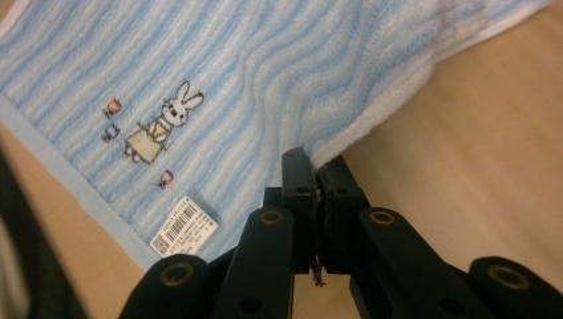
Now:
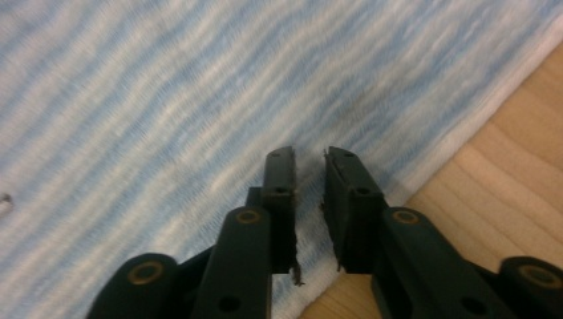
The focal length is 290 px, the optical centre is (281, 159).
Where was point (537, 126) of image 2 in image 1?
[525, 215]
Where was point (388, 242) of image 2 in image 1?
on the gripper
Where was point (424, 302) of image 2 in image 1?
on the gripper
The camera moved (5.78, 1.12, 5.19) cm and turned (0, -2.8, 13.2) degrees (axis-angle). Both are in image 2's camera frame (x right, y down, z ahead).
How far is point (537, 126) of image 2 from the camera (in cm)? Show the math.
Match in image 1: (525, 215)
Lens distortion: small
Corrected for the turn = (525, 215) rotated by (0, 2.8, -13.2) degrees = (557, 156)
Shift in y = 156 - 126 = 30 px
Pixels from centre = 156 - 159 = -3 px
Depth = (focal length * move down - pixels from centre * move ahead) / shift = (290 * 1.12 - (-3) * 5.19) / 30 = (324.8 - (-15.57)) / 30 = 340.37 / 30 = 11.3 cm
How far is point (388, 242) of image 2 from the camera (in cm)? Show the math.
Match in image 1: it moves with the camera, so can't triangulate
Depth: about 6.7 cm
